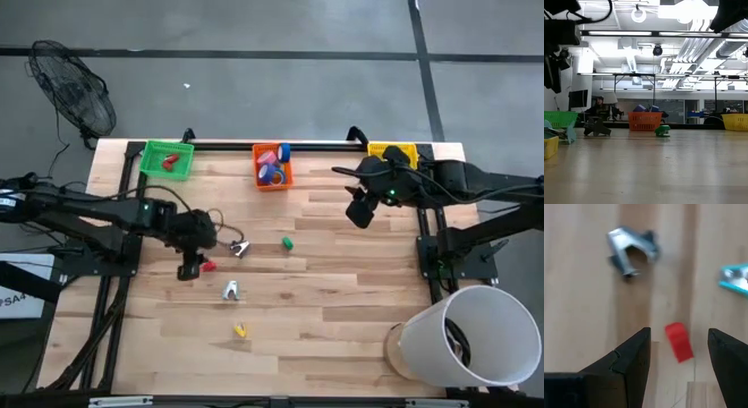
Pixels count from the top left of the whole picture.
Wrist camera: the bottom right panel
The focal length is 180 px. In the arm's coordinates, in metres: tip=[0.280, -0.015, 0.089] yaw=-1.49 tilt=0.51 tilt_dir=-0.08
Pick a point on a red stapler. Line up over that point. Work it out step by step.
Red stapler: pixel (678, 341)
Spot straight below the gripper: (668, 338)
Error right in the picture ≈ 0.010 m
Error up in the picture ≈ -0.004 m
Picture right, in the arm's axes = (cos(yaw), sin(yaw)) = (cos(-1.49), sin(-1.49)) = (0.081, -0.997)
Picture up, in the arm's axes = (-sin(yaw), cos(yaw)) = (0.997, 0.081)
Move = error right × picture right + error up × picture up = 0.010 × (0.081, -0.997) + (-0.004) × (0.997, 0.081) = (-0.003, -0.010) m
Goal = tip + move = (0.280, -0.015) + (-0.003, -0.010) = (0.277, -0.025) m
Length of the move = √((-0.003)² + (-0.010)²) = 0.010 m
Lined up before moving (within 0.02 m)? 0.010 < 0.02, so yes
